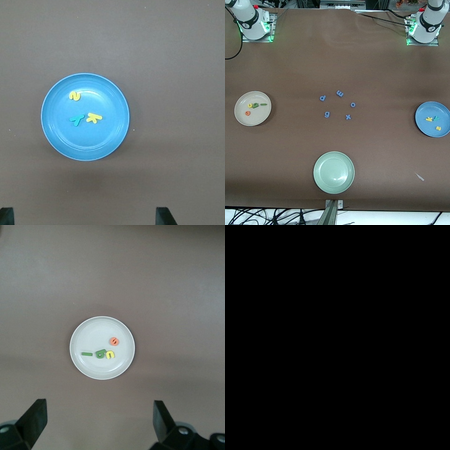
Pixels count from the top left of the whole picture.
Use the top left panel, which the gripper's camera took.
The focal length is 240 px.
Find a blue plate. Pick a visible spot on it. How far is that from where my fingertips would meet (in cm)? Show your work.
Where the fingertips would meet: at (85, 212), depth ≈ 16.4 cm
Blue plate: at (87, 144), depth ≈ 55.9 cm
Ahead = object depth - fingertip depth = 55.9 - 16.4 = 39.5 cm
Right of the fingertips ≈ -2.1 cm
Down from the fingertips ≈ -0.9 cm
Total distance = √(ahead² + right² + down²) = √(39.5² + (-2.1)² + (-0.9)²) = 39.6 cm
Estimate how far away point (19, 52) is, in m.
0.544
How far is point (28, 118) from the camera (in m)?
0.563
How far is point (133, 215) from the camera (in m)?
0.585
